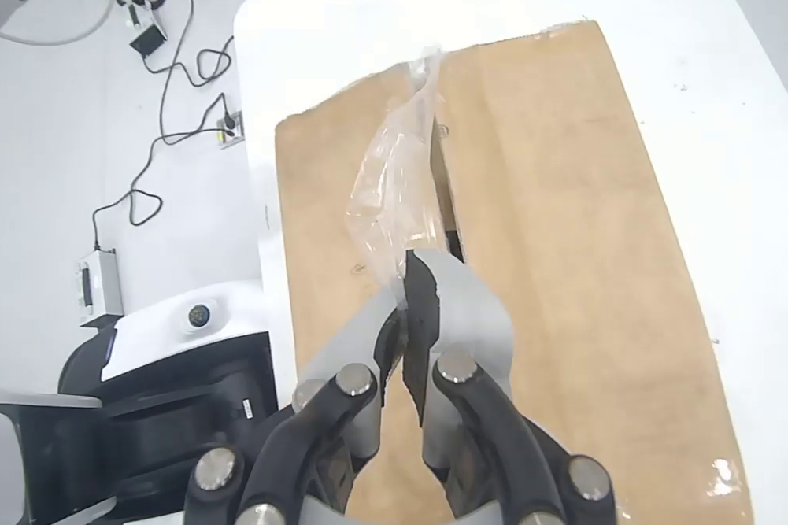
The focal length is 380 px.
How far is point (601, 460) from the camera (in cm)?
19.7
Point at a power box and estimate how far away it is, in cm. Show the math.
Position in the image: (96, 279)
Edges: (78, 290), (119, 287)
Size in the image = sqrt((119 - 78)^2 + (290 - 287)^2) = 41 px
True size ≈ 13.7 cm
Depth = focal length * true size / size in the image = 380 * 13.7 / 41 = 127.0 cm
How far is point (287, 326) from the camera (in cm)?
44.2
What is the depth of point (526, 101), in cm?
24.0
